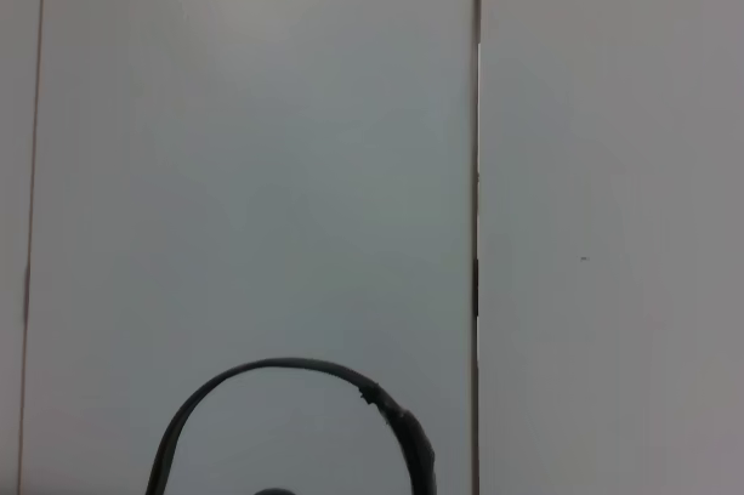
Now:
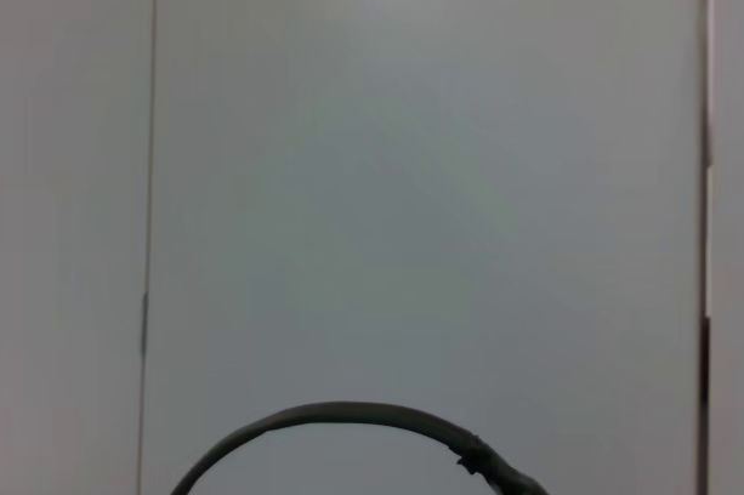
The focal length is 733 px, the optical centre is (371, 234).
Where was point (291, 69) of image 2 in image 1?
[170, 77]
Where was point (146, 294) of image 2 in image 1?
[30, 265]
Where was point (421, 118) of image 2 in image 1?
[278, 119]
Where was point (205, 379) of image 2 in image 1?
[90, 333]
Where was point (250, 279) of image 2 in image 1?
[133, 247]
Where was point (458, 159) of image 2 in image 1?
[307, 150]
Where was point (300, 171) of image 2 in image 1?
[178, 159]
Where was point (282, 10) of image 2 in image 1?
[161, 30]
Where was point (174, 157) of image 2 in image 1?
[59, 146]
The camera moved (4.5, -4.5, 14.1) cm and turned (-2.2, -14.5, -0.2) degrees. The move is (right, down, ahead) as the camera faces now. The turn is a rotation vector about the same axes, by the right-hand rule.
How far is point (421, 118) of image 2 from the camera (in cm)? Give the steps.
In image 1: (278, 119)
Lens distortion: small
With the camera's turn undone = (278, 119) rotated by (2.2, 14.5, 0.2) degrees = (465, 90)
Disparity in x = 465 - 421 = 44 px
Pixels from centre = 465 - 371 = 94 px
Depth = (focal length * move right - pixels from centre * move ahead) / disparity = (733 * 4.5 - 94 * 14.1) / 44 = (3298.5 - 1325.4) / 44 = 1973.1 / 44 = 44.8 cm
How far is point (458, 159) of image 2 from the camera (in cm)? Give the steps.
In image 1: (307, 150)
Lens distortion: small
With the camera's turn undone = (307, 150) rotated by (2.2, 14.5, 0.2) degrees = (494, 120)
Disparity in y = 120 - 159 = -39 px
Pixels from centre = 120 - 234 = -114 px
Depth = (focal length * move down - pixels from centre * move ahead) / disparity = (733 * (-4.5) - (-114) * 14.1) / (-39) = (-3298.5 - (-1607.4)) / (-39) = -1691.1 / (-39) = 43.4 cm
